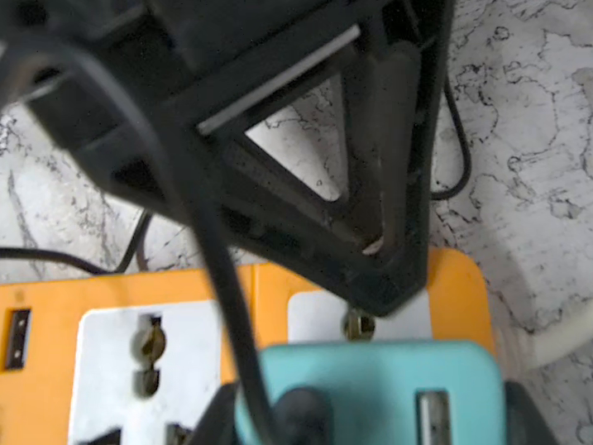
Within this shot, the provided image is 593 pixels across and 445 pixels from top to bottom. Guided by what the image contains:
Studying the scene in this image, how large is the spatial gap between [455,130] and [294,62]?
0.354 ft

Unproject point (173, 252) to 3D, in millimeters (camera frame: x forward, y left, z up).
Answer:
(181, 36, -7)

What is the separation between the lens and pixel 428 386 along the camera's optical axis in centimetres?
8.4

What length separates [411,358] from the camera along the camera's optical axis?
0.085 m

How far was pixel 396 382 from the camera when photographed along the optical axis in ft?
0.279

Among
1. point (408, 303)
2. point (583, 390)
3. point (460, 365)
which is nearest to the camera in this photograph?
point (460, 365)

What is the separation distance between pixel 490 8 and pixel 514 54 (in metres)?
0.018

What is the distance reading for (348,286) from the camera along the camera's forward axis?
12.4 cm

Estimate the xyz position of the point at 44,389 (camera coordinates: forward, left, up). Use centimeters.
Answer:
(14.6, 5.6, -3.3)

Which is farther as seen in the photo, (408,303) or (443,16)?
(408,303)

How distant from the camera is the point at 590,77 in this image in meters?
0.171

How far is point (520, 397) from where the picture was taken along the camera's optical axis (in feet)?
0.299

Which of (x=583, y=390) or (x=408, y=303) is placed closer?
(x=408, y=303)

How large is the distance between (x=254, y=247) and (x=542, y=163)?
109 mm

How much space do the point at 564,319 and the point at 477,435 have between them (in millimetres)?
96

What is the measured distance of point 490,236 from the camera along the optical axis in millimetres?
170

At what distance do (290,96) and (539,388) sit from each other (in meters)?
0.115

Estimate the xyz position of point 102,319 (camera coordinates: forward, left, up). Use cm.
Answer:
(14.7, 4.5, -2.0)

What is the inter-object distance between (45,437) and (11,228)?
0.231 feet

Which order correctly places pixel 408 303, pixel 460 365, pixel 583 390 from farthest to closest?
pixel 583 390 > pixel 408 303 > pixel 460 365

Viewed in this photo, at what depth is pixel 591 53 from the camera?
17.2 centimetres

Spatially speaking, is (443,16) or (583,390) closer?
(443,16)

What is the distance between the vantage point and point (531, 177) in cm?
17.0
